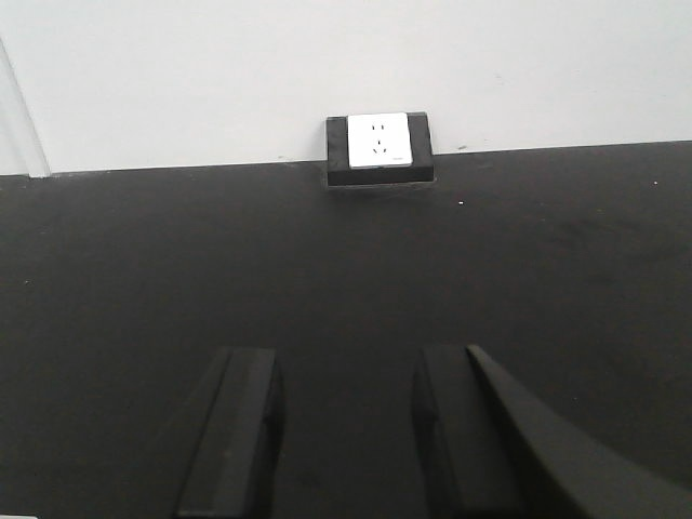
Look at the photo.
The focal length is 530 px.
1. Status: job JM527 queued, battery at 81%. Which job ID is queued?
The queued job is JM527.
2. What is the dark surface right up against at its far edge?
a white wall
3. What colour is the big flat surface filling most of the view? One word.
Black
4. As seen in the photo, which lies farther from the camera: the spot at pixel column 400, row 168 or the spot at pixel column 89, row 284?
I think the spot at pixel column 400, row 168.
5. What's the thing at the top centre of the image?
It's a white power outlet in a black mounting box.
